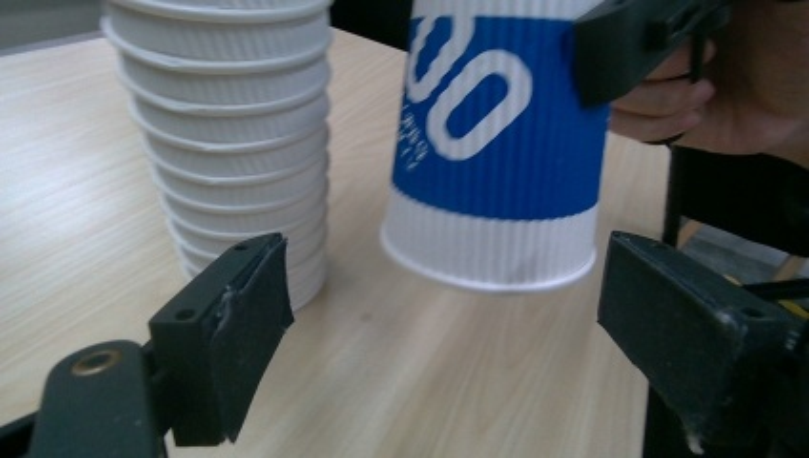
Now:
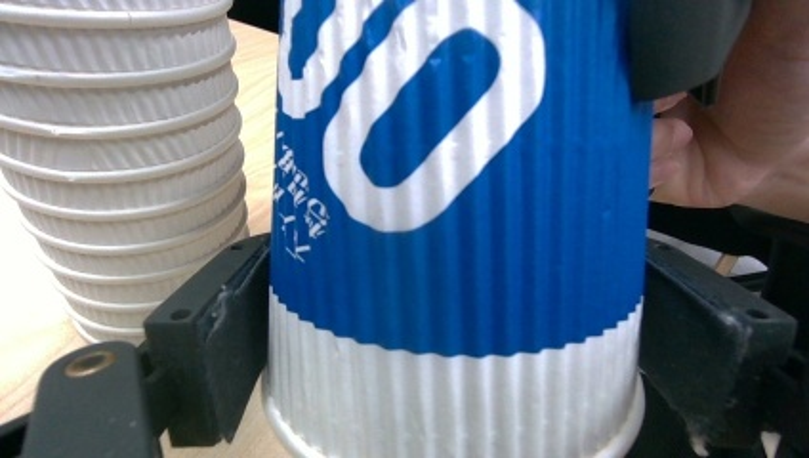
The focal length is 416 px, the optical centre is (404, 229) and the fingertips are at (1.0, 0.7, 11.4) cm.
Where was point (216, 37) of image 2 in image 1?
[317, 29]
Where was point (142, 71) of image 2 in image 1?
[263, 60]
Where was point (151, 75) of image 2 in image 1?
[271, 63]
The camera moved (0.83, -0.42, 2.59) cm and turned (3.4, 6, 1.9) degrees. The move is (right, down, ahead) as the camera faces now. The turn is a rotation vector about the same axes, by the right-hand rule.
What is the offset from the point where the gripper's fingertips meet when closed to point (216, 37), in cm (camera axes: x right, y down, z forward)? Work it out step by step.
Same point in image 1: (317, 29)
Lens distortion: small
Corrected for the turn = (317, 29) rotated by (-3.4, -6, -1.9) degrees = (267, 57)
Shift in x = 267 - 216 = 51 px
Pixels from centre = 267 - 404 = -137 px
Depth = (focal length * move right - pixels from centre * move ahead) / shift = (416 * 0.83 - (-137) * 2.59) / 51 = (345.28 - (-354.83)) / 51 = 700.11 / 51 = 13.7 cm
Right of the camera = (x - centre x) * depth / focal length = (216 - 404) * 13.7 / 416 = -6.2 cm
Down from the camera = (y - centre y) * depth / focal length = (37 - 229) * 13.7 / 416 = -6.3 cm
Offset = (right, down, depth) - fingertips = (-6.2, -6.3, 13.7) - (1.0, 0.7, 11.4) = (-7.2, -7.0, 2.3) cm
Between the fingers? no
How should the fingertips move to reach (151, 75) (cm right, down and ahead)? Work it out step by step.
Same point in image 1: (271, 63)
Lens distortion: small
Corrected for the turn = (271, 63) rotated by (-3.4, -6, -1.9) degrees = (219, 90)
Shift in x = 219 - 151 = 68 px
Pixels from centre = 219 - 404 = -185 px
Depth = (focal length * move right - pixels from centre * move ahead) / shift = (416 * 0.83 - (-185) * 2.59) / 68 = (345.28 - (-479.15)) / 68 = 824.43 / 68 = 12.1 cm
Right of the camera = (x - centre x) * depth / focal length = (151 - 404) * 12.1 / 416 = -7.4 cm
Down from the camera = (y - centre y) * depth / focal length = (75 - 229) * 12.1 / 416 = -4.5 cm
Offset = (right, down, depth) - fingertips = (-7.4, -4.5, 12.1) - (1.0, 0.7, 11.4) = (-8.4, -5.2, 0.7) cm
Between the fingers? no
